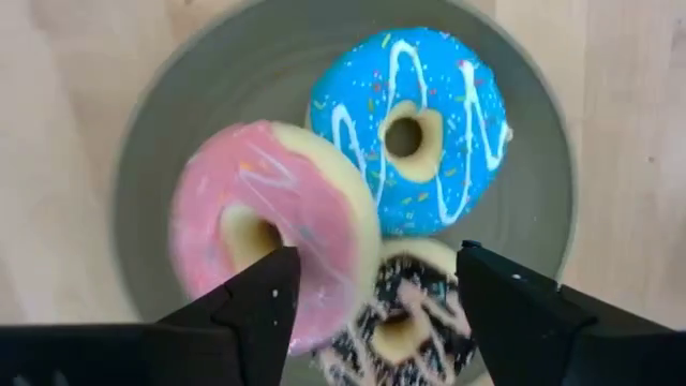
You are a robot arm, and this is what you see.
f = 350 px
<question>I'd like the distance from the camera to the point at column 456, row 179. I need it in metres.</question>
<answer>0.141</answer>
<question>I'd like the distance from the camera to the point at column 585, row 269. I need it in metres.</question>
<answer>0.199</answer>
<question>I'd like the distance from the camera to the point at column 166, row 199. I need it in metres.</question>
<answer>0.150</answer>
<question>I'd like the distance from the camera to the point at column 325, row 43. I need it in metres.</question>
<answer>0.147</answer>
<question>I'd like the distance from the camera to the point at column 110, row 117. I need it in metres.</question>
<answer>0.145</answer>
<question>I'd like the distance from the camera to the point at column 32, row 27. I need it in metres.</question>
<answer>0.134</answer>
